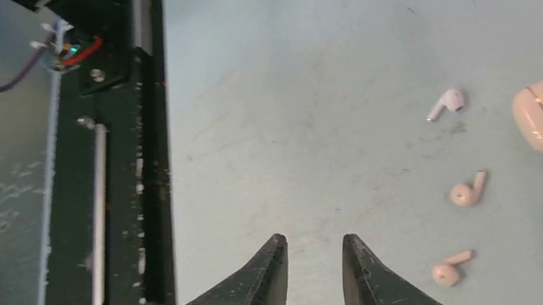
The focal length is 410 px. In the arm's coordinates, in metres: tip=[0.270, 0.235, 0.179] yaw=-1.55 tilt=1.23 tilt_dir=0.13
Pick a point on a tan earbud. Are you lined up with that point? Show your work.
Tan earbud: at (466, 195)
Spot straight below the gripper: (387, 288)
Error right in the image: about 0.062 m
Error up in the image: about 0.062 m
Image right, in the arm's axes = (cos(yaw), sin(yaw)) = (cos(-1.55), sin(-1.55)) = (0.021, -1.000)
Image up, in the arm's axes = (-sin(yaw), cos(yaw)) = (1.000, 0.021)
Move = error right * image right + error up * image up = 0.062 * (0.021, -1.000) + 0.062 * (1.000, 0.021) = (0.063, -0.061) m
Target = tip + move = (0.270, 0.235) + (0.063, -0.061) = (0.333, 0.174) m
Distance to move = sqrt(0.063^2 + (-0.061)^2) = 0.088 m
Lined up (within 0.02 m)? 0.088 >= 0.02, so no
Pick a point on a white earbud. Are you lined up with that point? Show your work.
White earbud: at (452, 100)
Spot straight below the gripper: (387, 288)
Error right in the image: about 0.062 m
Error up in the image: about 0.142 m
Image right, in the arm's axes = (cos(yaw), sin(yaw)) = (cos(-1.55), sin(-1.55)) = (0.021, -1.000)
Image up, in the arm's axes = (-sin(yaw), cos(yaw)) = (1.000, 0.021)
Move = error right * image right + error up * image up = 0.062 * (0.021, -1.000) + 0.142 * (1.000, 0.021) = (0.143, -0.059) m
Target = tip + move = (0.270, 0.235) + (0.143, -0.059) = (0.413, 0.176) m
Distance to move = sqrt(0.143^2 + (-0.059)^2) = 0.155 m
Lined up (within 0.02 m)? 0.155 >= 0.02, so no
